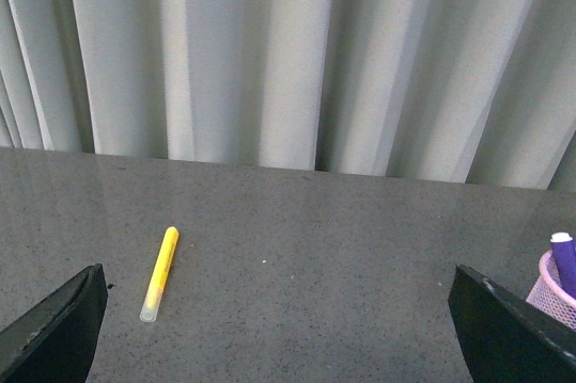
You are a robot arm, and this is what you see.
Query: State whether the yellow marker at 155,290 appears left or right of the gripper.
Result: I'm going with left.
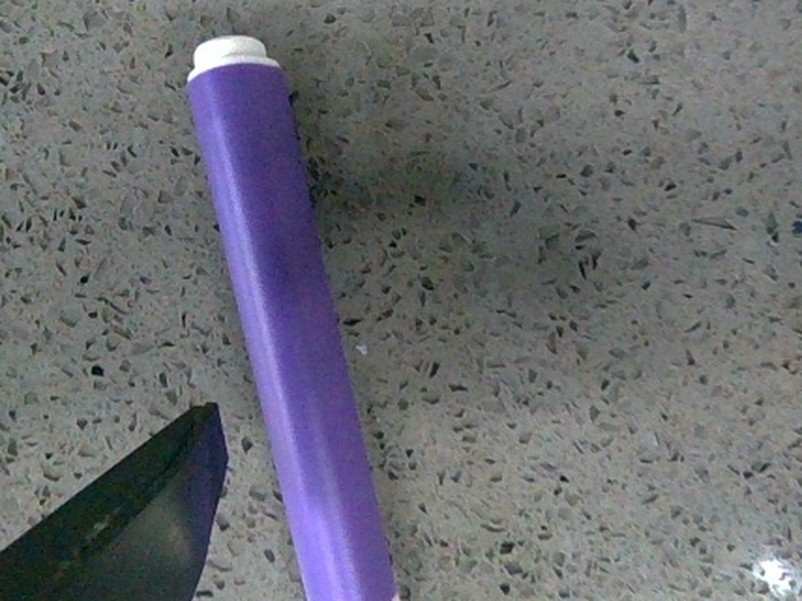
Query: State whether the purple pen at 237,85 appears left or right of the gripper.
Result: I'm going with left.
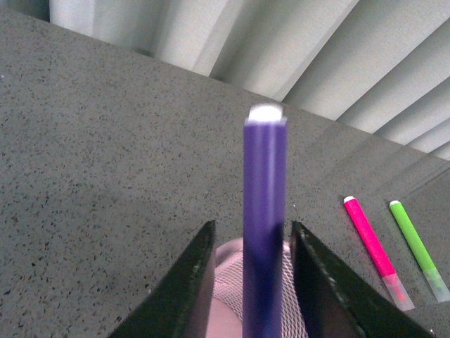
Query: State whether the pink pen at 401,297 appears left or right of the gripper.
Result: I'm going with right.
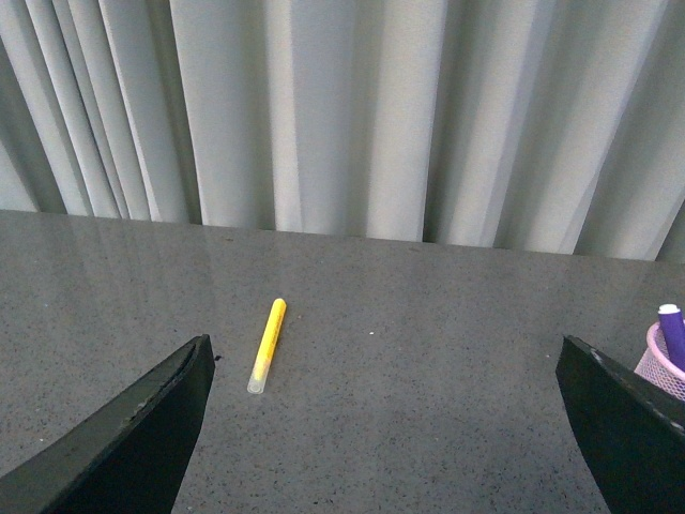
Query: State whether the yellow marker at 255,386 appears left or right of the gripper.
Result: I'm going with left.
